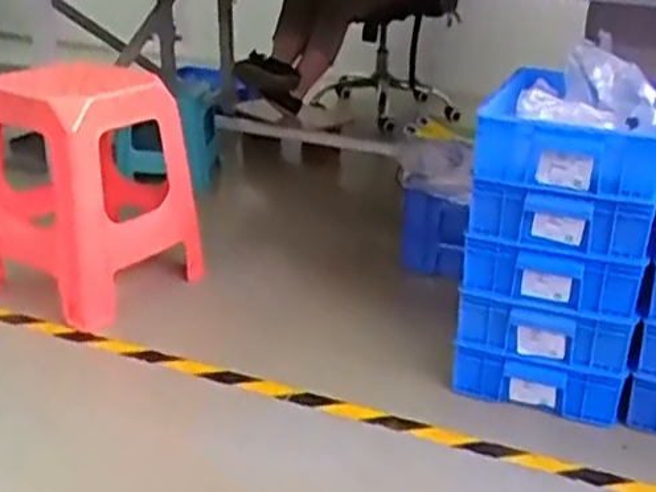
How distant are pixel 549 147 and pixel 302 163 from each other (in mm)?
1267

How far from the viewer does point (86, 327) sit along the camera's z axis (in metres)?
1.598

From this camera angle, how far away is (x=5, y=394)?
164.3cm

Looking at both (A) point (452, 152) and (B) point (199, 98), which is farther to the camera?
(B) point (199, 98)

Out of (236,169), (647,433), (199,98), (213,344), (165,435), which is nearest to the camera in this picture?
(647,433)

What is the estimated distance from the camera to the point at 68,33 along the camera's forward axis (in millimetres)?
2103

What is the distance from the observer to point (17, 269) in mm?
1715

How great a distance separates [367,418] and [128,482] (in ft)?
1.682

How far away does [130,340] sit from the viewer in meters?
1.572

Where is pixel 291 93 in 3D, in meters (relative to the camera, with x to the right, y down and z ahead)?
(-0.098, -0.415, 2.292)

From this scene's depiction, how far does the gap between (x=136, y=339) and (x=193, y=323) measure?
0.149 metres

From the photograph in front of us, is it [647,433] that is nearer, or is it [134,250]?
[647,433]

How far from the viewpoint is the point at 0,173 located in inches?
65.18

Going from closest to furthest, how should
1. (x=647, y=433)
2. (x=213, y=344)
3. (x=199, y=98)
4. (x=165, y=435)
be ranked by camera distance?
(x=647, y=433) → (x=165, y=435) → (x=213, y=344) → (x=199, y=98)

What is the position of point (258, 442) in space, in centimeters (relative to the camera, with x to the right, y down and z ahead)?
(-12.1, 34.4, 147.8)

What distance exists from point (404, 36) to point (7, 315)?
124.3 centimetres

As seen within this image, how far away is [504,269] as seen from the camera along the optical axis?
4.333ft

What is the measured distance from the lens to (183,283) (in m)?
1.754

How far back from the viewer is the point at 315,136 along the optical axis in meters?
2.083

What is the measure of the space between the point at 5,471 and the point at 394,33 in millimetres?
1453

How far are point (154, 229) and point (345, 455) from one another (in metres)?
0.598

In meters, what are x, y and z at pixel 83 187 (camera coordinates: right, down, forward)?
(-0.435, -0.105, 1.524)
